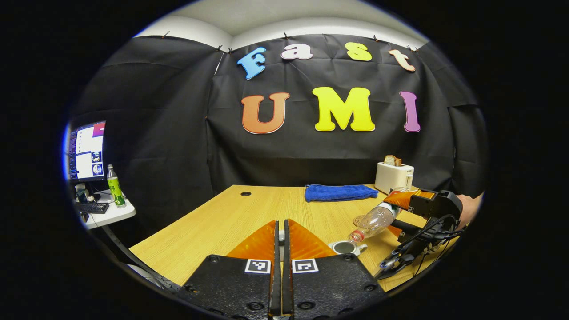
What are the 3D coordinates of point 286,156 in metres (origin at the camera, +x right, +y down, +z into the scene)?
(0.020, -0.043, 0.739)

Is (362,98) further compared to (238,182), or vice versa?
(238,182)

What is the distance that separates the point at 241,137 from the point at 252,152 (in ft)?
0.427

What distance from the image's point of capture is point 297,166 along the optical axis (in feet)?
2.434

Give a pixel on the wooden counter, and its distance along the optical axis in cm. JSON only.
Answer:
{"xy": [231, 213], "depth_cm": 44.1}

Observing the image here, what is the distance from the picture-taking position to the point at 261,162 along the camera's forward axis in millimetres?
781

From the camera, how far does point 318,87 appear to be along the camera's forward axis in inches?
26.92

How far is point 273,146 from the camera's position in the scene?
757 mm

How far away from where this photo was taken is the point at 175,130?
61.0 cm

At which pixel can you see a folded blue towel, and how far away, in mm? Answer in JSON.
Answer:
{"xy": [340, 193], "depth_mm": 581}

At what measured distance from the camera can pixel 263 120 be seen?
2.543 ft

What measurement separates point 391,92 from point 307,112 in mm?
586

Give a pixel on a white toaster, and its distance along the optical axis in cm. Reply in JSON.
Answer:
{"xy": [394, 177], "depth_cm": 48.5}

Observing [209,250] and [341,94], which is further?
[341,94]

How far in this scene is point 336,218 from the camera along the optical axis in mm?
411

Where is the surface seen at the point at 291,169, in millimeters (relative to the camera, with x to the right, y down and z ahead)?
(46, 36, 753)

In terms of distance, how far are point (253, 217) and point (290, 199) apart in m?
0.212

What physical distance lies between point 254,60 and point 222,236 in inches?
46.76

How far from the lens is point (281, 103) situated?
0.757m

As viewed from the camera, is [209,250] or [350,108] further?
[350,108]
